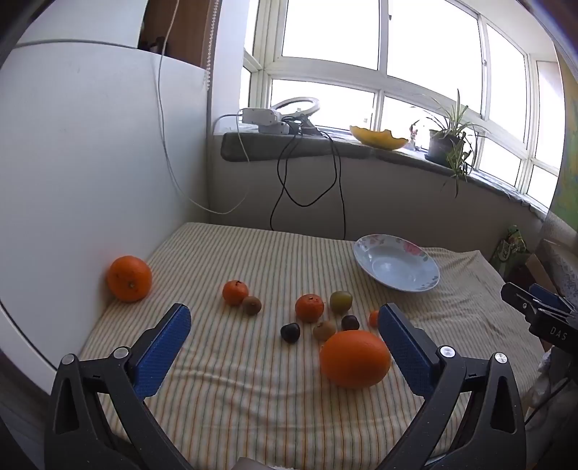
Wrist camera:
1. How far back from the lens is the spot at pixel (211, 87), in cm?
48.0 centimetres
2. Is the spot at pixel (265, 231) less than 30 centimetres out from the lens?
no
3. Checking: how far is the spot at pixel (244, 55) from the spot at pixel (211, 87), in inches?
16.9 inches
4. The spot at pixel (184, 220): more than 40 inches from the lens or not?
no
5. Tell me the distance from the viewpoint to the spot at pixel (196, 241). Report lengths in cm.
42.0 centimetres
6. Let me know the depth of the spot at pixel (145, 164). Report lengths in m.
0.322 metres
